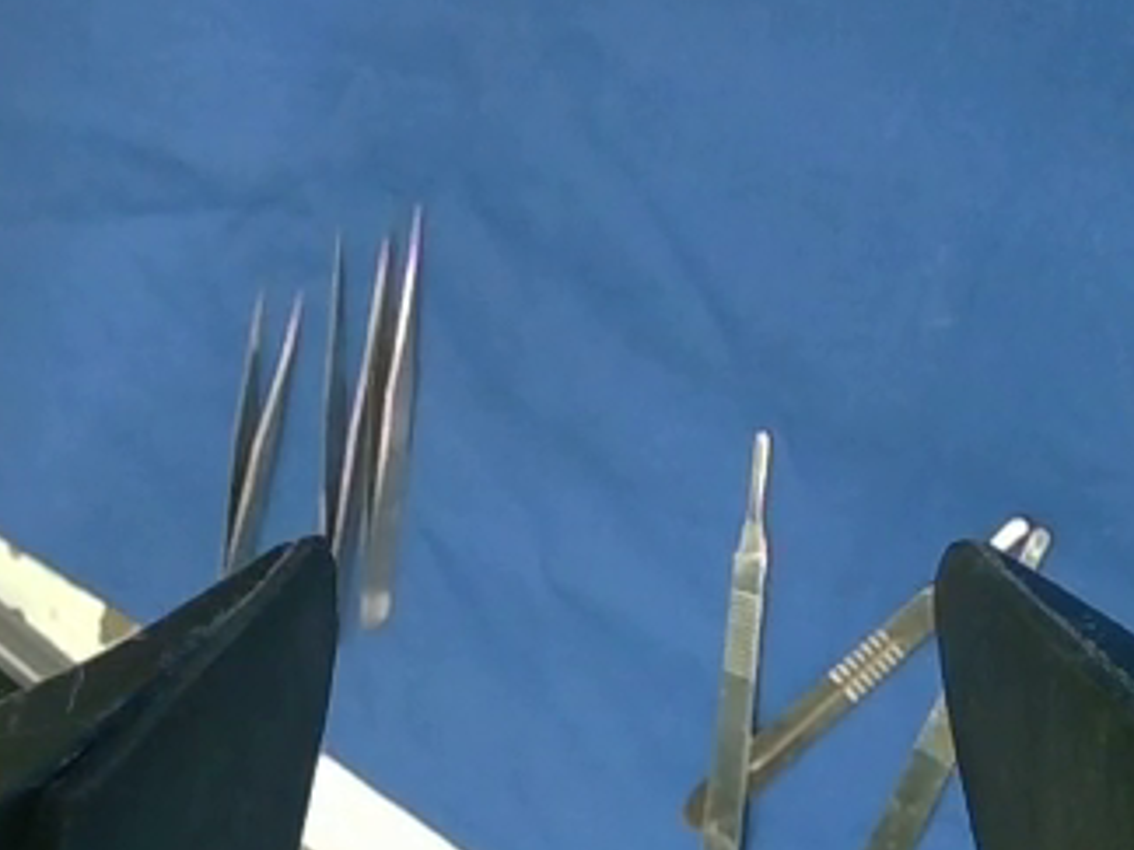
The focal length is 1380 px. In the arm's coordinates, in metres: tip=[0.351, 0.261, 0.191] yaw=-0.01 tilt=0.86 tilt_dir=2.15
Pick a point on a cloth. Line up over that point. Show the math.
Cloth: pixel (1083, 36)
Spot straight below the gripper: (1083, 361)
Offset right in the image ≈ -0.003 m
Offset up in the image ≈ 0.066 m
Image right, in the arm's axes = (cos(yaw), sin(yaw)) = (cos(-0.01), sin(-0.01)) = (1.000, -0.010)
Image up, in the arm's axes = (-sin(yaw), cos(yaw)) = (0.010, 1.000)
Move = offset right · image right + offset up · image up = -0.003 · (1.000, -0.010) + 0.066 · (0.010, 1.000) = (-0.002, 0.066) m
Target = tip + move = (0.351, 0.261) + (-0.002, 0.066) = (0.349, 0.327) m
Distance to move = √((-0.002)² + 0.066²) = 0.066 m
Lined up already (within 0.02 m)? 0.066 ≥ 0.02, so no
